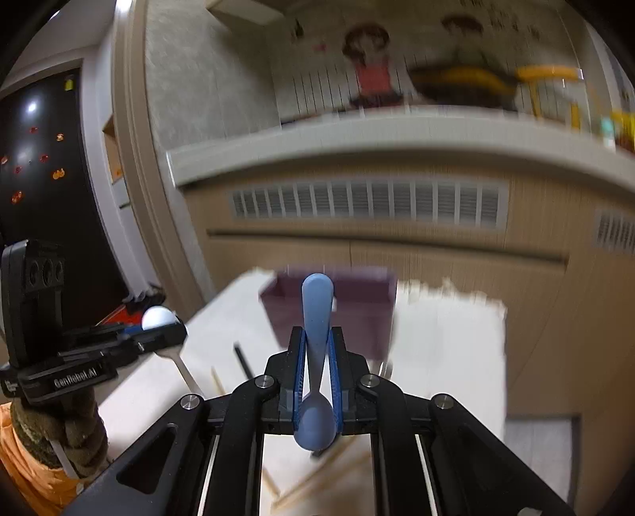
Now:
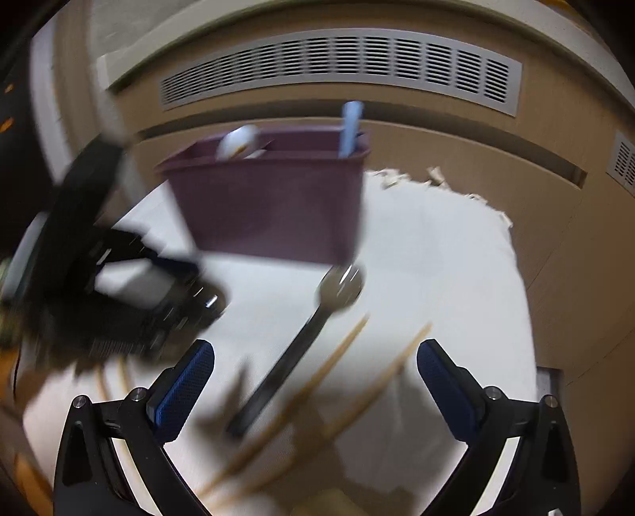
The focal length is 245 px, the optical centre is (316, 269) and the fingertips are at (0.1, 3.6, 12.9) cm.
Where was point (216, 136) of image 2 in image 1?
[292, 270]
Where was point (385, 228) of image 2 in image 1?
[408, 334]
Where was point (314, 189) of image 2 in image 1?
[363, 318]
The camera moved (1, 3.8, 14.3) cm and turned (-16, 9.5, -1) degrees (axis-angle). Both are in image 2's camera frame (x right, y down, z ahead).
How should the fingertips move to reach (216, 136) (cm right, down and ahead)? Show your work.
Same point in image 1: (292, 270)
Lens distortion: too large to triangulate
Depth by eye ~ 22.2 cm
Right of the camera ~ -10.9 cm
Down from the camera ~ -14.6 cm
From the fingertips = (right, down, depth) - fingertips = (-10.9, -14.6, 22.2) - (0.1, 3.6, 12.9) = (-11.0, -18.2, 9.3) cm
If I closed now, would that point be between the fingertips? no
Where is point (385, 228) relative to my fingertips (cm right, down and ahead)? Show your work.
Same point in image 1: (408, 334)
Lens distortion: too large to triangulate
Depth by eye ~ 25.4 cm
Right of the camera ~ 7.5 cm
Down from the camera ~ -4.4 cm
From the fingertips = (right, down, depth) - fingertips = (7.5, -4.4, 25.4) - (0.1, 3.6, 12.9) = (7.4, -8.0, 12.5) cm
If I closed now, would that point be between the fingertips? no
